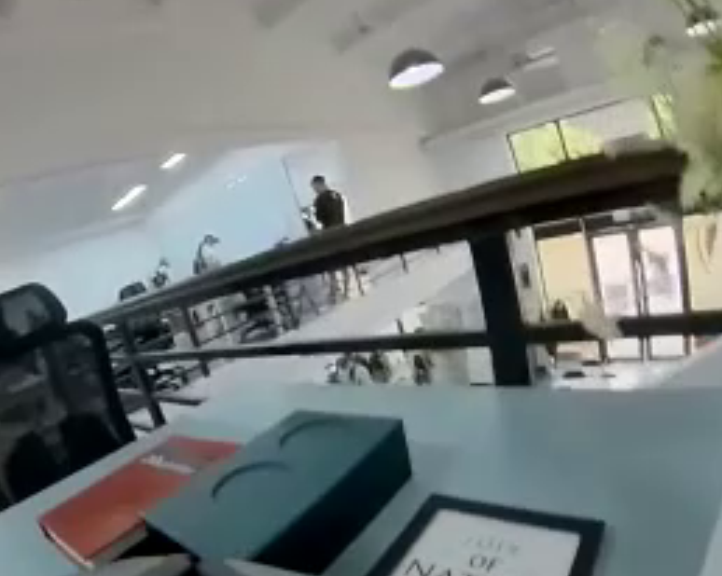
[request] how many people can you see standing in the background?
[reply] just one
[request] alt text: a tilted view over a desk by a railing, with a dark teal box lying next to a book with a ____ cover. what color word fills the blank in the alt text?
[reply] red
[request] how far is it the box @ (x=286, y=482) to pixel (x=317, y=102)
[reply] Around 5.54 m
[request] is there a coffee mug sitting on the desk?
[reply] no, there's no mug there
